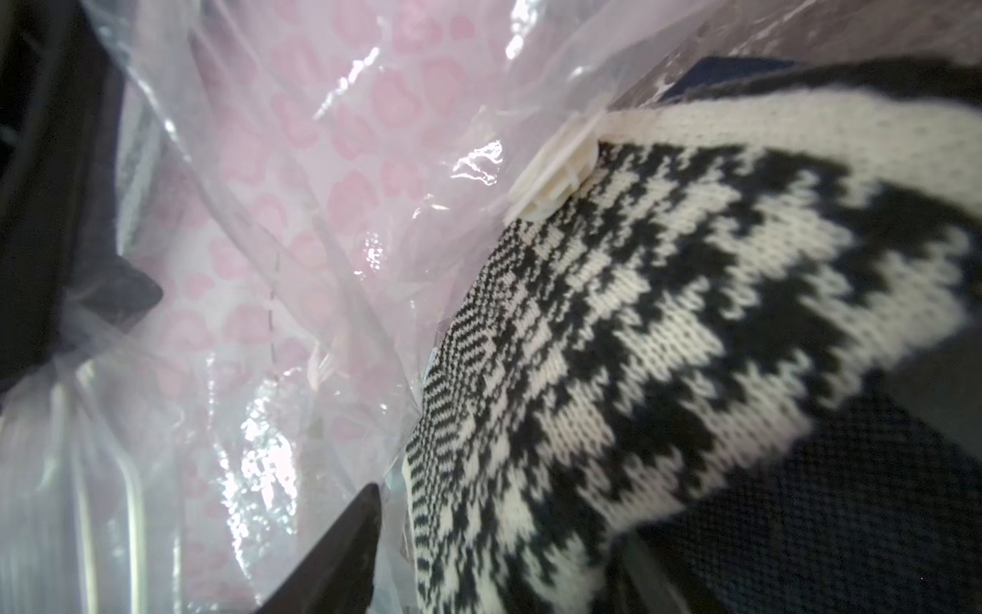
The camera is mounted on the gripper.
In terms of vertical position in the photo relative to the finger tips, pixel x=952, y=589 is further down.
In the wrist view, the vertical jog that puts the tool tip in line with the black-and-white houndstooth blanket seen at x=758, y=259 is 6.6cm up.
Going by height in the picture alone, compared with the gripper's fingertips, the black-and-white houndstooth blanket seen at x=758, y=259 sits higher.
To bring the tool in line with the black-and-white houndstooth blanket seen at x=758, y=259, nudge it right.
